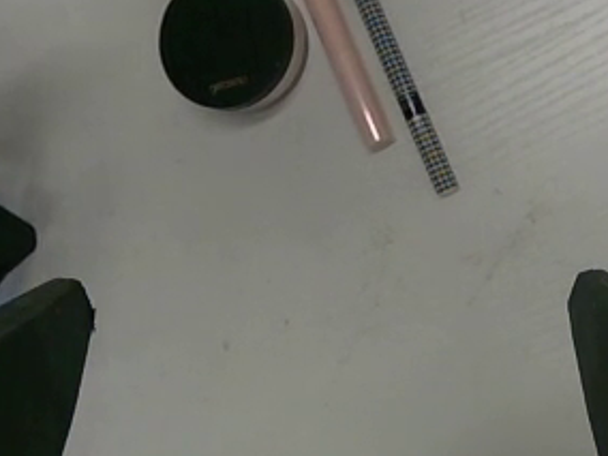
Point x=446, y=26 is at a depth of 359 millimetres.
From where the picture was taken, point x=26, y=159 is about 436 millimetres away.
The photo places point x=296, y=371 at a depth of 389 millimetres.
Looking through the camera, point x=195, y=161 is about 403 millimetres away.
Point x=249, y=354 lies at roughly 397 millimetres from the camera.
